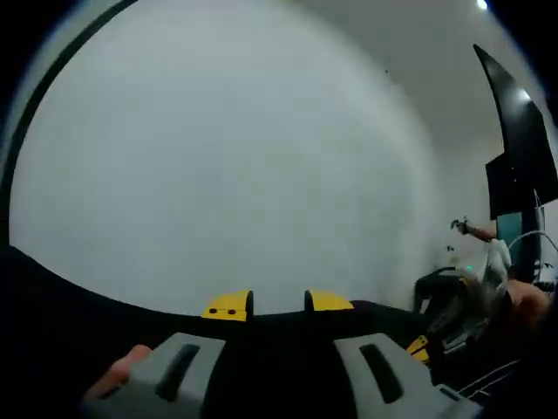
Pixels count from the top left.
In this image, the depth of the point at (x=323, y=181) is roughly 51 cm.
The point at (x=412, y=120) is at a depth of 109 cm.
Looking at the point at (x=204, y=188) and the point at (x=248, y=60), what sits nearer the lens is the point at (x=204, y=188).
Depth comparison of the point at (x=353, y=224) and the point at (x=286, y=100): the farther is the point at (x=353, y=224).
